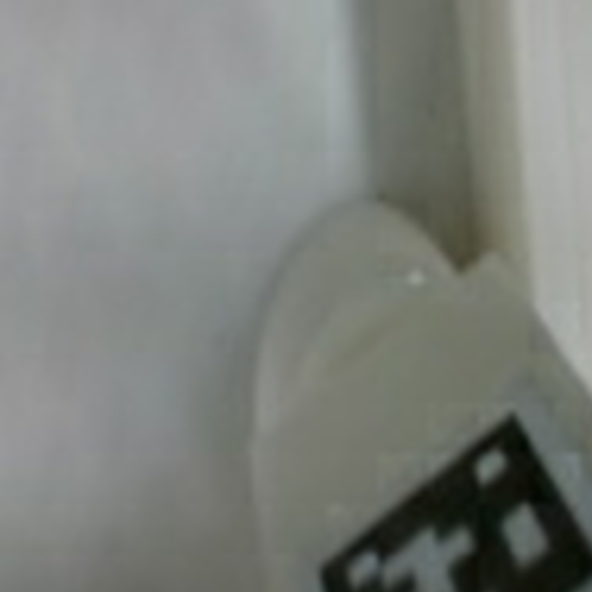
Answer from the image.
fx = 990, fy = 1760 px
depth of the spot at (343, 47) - 14.0 centimeters
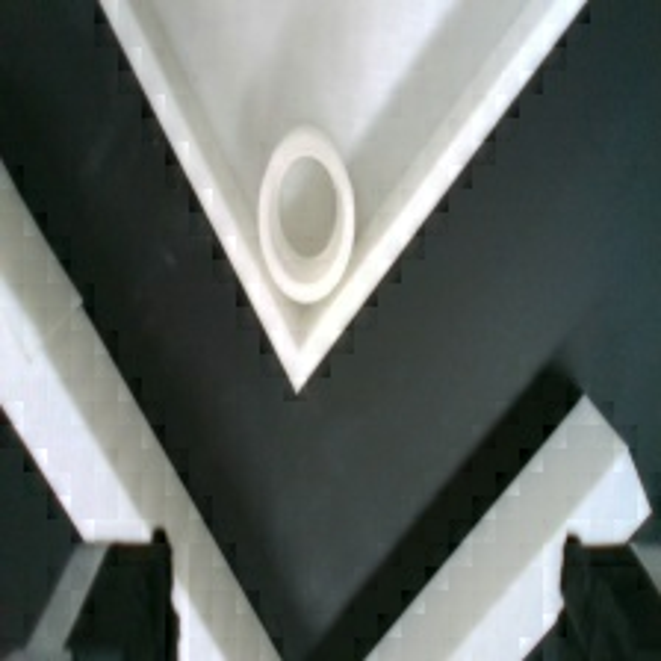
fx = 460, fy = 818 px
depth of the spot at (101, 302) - 19.0 centimeters
